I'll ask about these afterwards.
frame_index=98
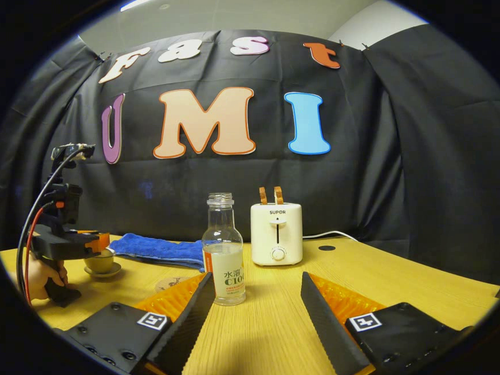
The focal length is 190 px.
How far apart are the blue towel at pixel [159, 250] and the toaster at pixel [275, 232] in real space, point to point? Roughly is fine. Approx. 322 mm
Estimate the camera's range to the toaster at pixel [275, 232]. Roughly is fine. Approx. 425 mm
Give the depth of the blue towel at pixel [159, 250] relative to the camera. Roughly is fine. Approx. 433 mm
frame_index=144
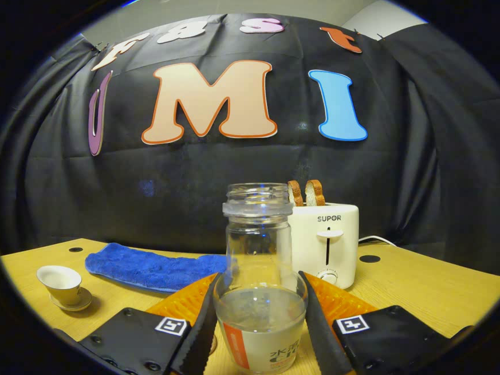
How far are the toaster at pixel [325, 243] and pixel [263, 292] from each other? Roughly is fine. Approx. 201 mm
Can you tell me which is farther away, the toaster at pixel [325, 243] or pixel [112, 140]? Pixel [112, 140]
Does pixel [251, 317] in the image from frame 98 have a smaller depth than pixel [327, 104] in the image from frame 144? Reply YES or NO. YES
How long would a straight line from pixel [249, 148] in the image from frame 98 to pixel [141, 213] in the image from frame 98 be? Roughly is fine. Approx. 528 mm
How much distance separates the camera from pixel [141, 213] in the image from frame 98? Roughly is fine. Approx. 654 mm
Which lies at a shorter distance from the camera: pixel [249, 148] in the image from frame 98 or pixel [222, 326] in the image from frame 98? Pixel [222, 326] in the image from frame 98
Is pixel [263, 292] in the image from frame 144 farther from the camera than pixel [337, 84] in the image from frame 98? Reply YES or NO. NO
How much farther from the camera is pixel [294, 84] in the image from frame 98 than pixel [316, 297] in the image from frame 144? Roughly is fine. 624 mm
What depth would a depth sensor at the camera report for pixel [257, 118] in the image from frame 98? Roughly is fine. Approx. 686 mm
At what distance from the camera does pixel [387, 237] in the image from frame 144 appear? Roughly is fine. Approx. 493 mm
